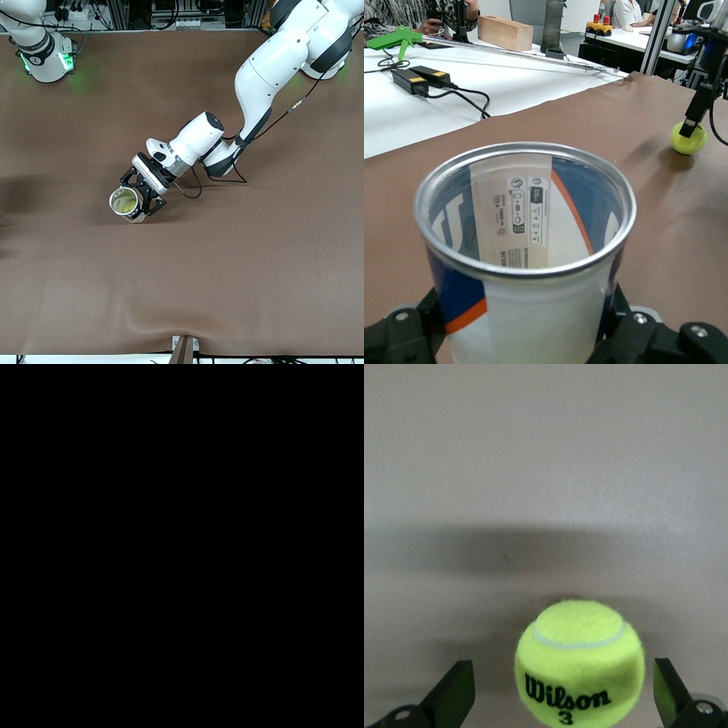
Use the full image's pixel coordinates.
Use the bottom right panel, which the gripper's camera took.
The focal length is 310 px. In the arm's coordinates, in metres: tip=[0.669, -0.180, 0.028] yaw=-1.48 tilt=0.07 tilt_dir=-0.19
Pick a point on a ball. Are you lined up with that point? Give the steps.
Ball: at (580, 669)
Where the gripper would land: (564, 666)
Gap right in the picture ≈ 0.009 m
Gap up in the picture ≈ 0.010 m
Picture right, in the arm's axes = (cos(yaw), sin(yaw)) = (cos(-1.48), sin(-1.48)) = (0.091, -0.996)
Picture up, in the arm's axes = (-sin(yaw), cos(yaw)) = (0.996, 0.091)
Move = gap right · picture right + gap up · picture up = 0.009 · (0.091, -0.996) + 0.010 · (0.996, 0.091) = (0.011, -0.008) m
New position = tip + move = (0.669, -0.180) + (0.011, -0.008) = (0.680, -0.188) m
Distance to move = √(0.011² + (-0.008)²) = 0.014 m
Lined up (within 0.02 m)? 0.014 < 0.02, so yes
